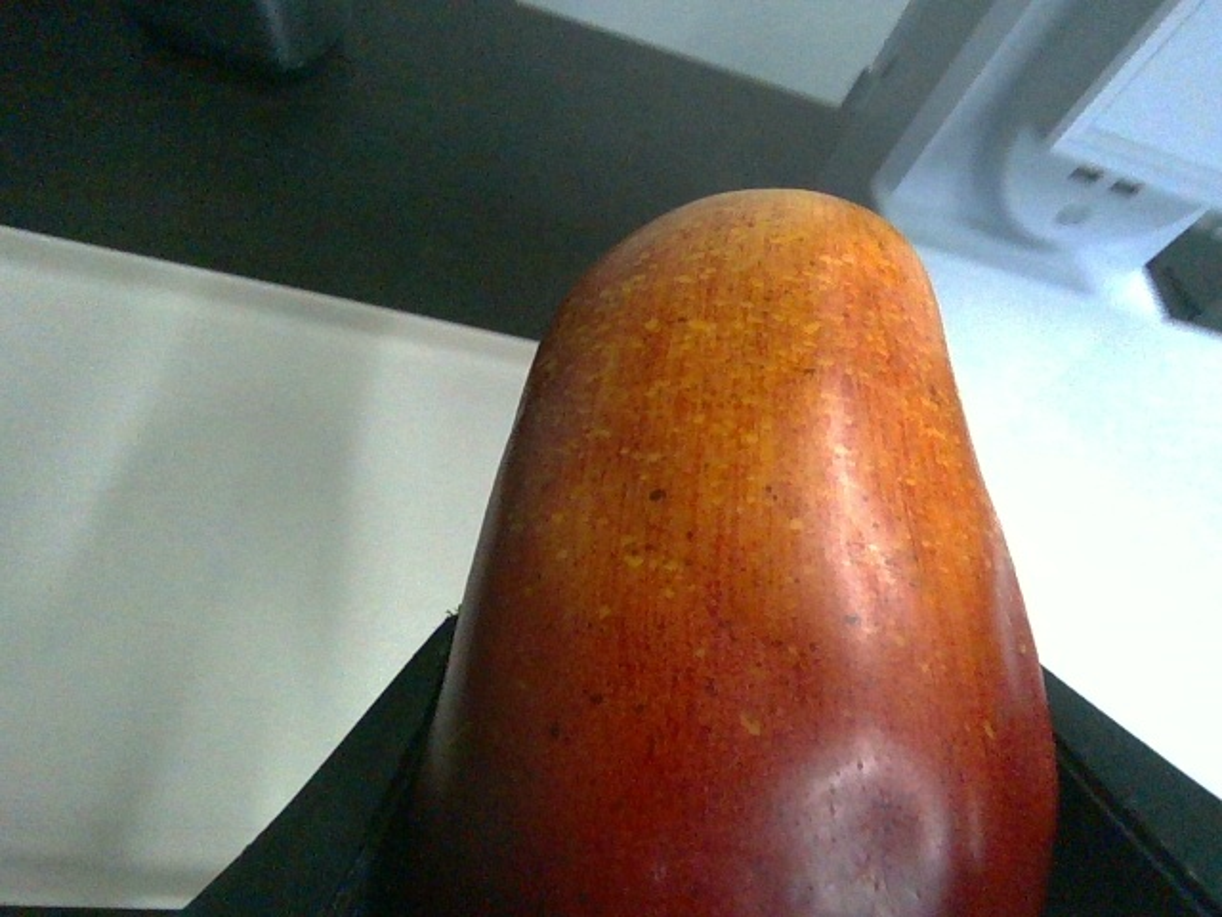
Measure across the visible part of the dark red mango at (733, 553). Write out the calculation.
Physical size ~ 5.1 cm
Endpoints: (480, 553), (1007, 553)
Size in pixels = 1007 - 480 = 527 px
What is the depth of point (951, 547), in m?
0.068
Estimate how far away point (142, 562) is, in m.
0.240
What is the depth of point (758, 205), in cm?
8.4
